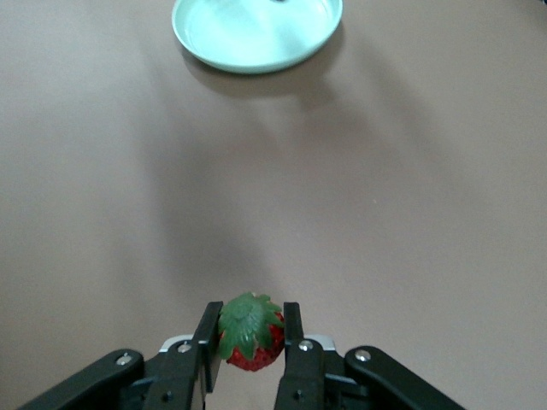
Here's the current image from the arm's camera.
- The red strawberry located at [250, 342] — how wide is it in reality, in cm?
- Approx. 2.7 centimeters.
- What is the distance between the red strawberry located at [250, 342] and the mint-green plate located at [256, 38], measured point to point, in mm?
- Approx. 357 millimeters.
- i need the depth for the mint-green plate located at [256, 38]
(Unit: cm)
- Approx. 38.4 centimeters.
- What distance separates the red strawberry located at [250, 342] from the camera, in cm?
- Approx. 12.8 centimeters.
